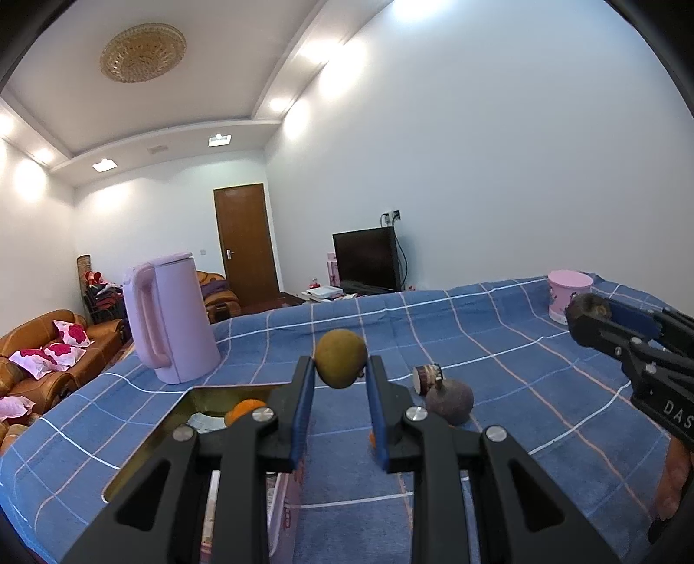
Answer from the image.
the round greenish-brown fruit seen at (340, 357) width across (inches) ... 0.9
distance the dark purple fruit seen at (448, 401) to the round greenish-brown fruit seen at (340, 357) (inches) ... 6.4
